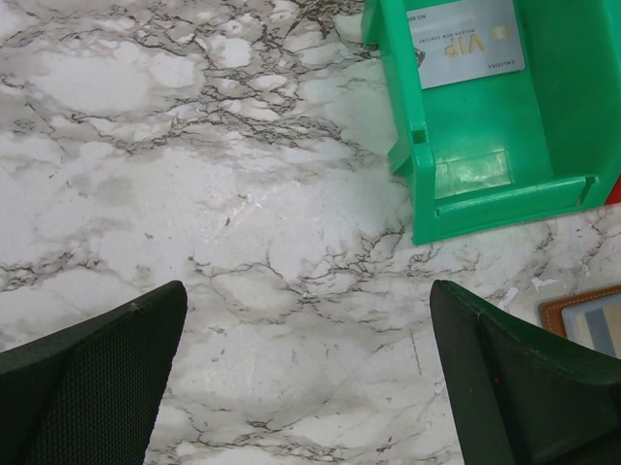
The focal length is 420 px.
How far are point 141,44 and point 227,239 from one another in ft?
0.489

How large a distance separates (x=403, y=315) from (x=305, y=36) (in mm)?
204

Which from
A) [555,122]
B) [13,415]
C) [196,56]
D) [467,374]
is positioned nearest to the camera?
[13,415]

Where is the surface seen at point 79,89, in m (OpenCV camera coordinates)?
(-0.161, -0.099, 0.299)

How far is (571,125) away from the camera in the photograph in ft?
0.812

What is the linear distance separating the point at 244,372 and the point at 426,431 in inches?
5.17

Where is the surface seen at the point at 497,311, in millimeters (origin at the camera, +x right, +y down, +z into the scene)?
(49, 21, 108)

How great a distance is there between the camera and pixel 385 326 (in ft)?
0.938

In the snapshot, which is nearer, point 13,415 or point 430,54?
point 13,415

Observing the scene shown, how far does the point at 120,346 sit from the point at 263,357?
19.6cm

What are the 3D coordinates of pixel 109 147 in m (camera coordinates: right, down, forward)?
(-0.139, -0.059, 0.297)

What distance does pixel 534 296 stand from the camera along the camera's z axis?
0.924 feet

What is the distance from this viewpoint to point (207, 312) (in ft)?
0.957

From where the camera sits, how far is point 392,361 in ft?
0.936

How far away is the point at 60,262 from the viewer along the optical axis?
29.7 centimetres

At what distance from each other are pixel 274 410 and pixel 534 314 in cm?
19.0

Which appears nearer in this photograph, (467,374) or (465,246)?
(467,374)

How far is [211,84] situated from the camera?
29.5 centimetres

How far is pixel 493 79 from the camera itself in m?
0.282

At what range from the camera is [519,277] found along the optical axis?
28.2 cm

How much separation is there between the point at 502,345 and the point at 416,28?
254 mm

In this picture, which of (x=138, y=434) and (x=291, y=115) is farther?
(x=291, y=115)

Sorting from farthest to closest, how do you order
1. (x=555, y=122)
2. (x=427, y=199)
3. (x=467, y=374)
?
1. (x=555, y=122)
2. (x=427, y=199)
3. (x=467, y=374)
